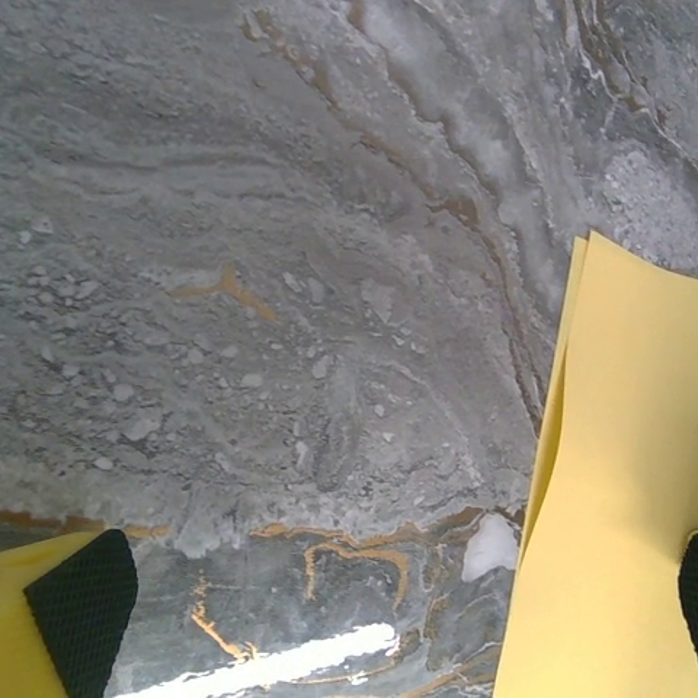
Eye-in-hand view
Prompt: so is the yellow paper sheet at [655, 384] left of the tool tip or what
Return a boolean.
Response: False

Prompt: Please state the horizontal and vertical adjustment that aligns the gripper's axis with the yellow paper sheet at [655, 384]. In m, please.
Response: 0.084 to the right, 0.021 down

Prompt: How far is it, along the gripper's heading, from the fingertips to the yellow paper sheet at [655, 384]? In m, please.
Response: 0.100

